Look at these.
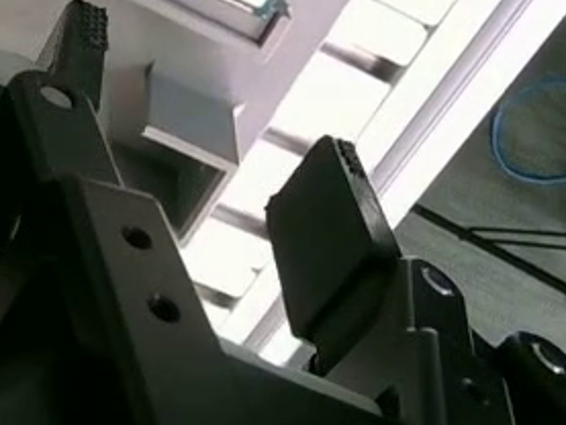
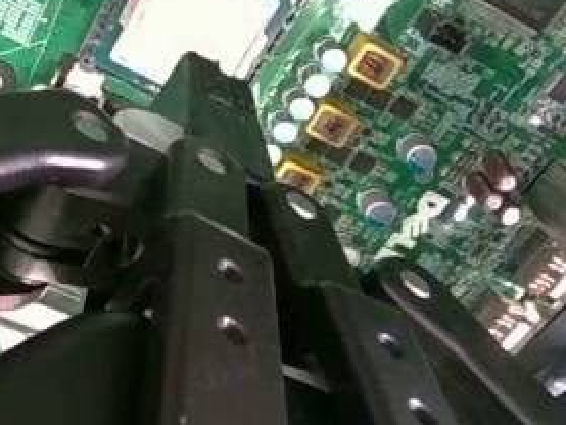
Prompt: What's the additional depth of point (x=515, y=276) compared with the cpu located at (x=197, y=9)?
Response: 0.057 m

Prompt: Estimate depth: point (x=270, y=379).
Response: 0.081 m

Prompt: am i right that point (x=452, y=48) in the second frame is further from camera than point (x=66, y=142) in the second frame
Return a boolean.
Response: true

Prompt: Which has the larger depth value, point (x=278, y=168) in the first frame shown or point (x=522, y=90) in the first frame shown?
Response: point (x=522, y=90) in the first frame shown

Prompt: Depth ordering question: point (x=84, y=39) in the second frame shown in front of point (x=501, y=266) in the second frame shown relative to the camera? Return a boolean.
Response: true

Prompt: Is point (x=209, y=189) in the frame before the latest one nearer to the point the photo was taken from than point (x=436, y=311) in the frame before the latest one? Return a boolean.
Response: false

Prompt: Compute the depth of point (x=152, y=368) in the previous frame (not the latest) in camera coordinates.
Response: 0.072 m

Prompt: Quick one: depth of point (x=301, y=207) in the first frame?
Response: 0.155 m

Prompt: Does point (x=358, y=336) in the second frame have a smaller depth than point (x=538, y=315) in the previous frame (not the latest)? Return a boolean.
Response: true

